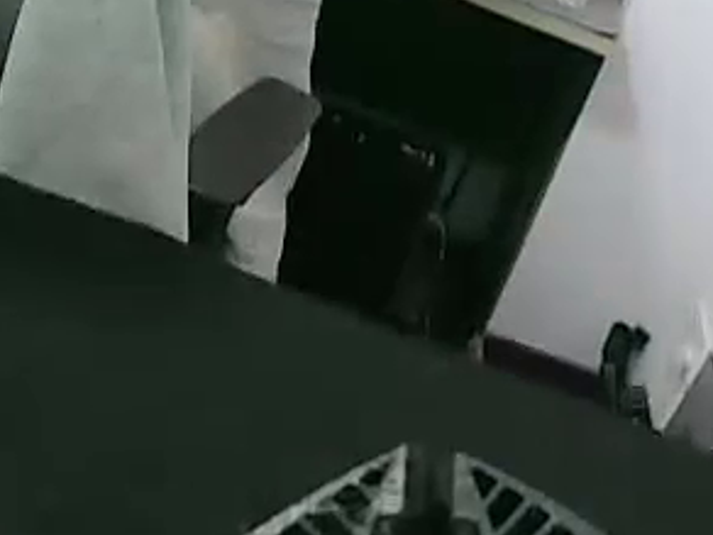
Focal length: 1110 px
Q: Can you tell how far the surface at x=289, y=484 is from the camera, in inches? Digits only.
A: 18.4
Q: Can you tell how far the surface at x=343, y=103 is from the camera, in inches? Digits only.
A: 60.5
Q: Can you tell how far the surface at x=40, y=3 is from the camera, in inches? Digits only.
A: 27.2
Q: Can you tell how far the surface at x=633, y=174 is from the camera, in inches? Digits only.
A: 65.6
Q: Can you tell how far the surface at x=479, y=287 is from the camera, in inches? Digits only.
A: 65.7
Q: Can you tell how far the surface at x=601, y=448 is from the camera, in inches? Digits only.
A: 21.2
